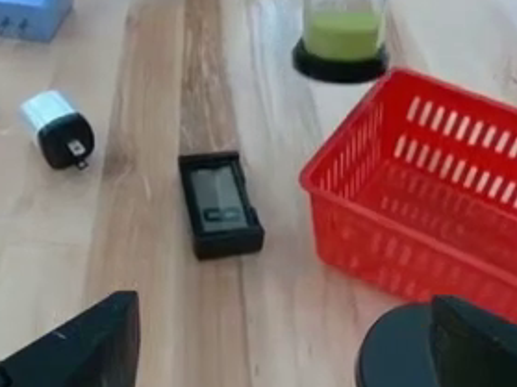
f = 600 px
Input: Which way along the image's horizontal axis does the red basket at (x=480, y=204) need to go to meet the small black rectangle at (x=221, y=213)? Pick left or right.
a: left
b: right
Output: a: left
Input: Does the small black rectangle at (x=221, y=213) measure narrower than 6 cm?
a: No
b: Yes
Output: b: Yes
